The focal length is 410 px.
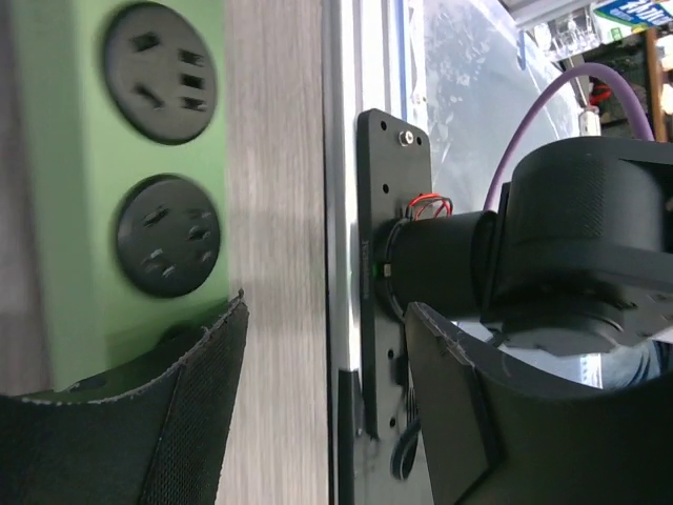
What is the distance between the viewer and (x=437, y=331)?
10.7cm

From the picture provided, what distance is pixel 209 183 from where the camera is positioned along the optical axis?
0.129 m

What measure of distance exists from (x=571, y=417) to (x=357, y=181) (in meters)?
0.209

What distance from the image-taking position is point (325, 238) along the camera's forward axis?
23.3 cm

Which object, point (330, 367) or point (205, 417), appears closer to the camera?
point (205, 417)

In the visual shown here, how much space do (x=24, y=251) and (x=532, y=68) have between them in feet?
1.744

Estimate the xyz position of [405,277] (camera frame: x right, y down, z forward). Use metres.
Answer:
(0.037, 0.012, 0.227)

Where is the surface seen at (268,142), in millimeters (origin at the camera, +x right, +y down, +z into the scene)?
(-34, -55, 203)

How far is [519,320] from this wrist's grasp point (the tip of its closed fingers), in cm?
8.3

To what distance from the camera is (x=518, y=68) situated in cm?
45.2

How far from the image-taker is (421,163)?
28.3 centimetres

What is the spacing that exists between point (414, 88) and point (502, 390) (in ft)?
0.880

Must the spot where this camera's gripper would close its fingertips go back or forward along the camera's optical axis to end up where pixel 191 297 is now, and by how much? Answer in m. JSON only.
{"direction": "back", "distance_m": 0.021}

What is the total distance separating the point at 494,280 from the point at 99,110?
6.37 inches

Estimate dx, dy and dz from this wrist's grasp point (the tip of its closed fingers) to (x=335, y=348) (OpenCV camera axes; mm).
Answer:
(2, 36, 87)

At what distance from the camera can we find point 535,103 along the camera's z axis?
296mm

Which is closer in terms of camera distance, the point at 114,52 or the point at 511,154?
the point at 114,52

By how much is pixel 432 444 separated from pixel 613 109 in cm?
314.0

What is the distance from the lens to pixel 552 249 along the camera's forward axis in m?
0.156

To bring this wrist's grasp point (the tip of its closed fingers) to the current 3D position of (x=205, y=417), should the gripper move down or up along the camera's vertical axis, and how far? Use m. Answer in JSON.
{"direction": "down", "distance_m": 0.021}

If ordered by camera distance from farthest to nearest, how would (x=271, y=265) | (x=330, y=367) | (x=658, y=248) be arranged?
1. (x=330, y=367)
2. (x=271, y=265)
3. (x=658, y=248)

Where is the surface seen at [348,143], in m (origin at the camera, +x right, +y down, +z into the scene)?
(0.007, -0.066, 0.247)

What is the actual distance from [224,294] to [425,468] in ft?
0.673

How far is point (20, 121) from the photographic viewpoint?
131mm

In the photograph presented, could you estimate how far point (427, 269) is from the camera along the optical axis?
21.8 cm

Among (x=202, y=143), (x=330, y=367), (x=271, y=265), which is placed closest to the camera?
(x=202, y=143)
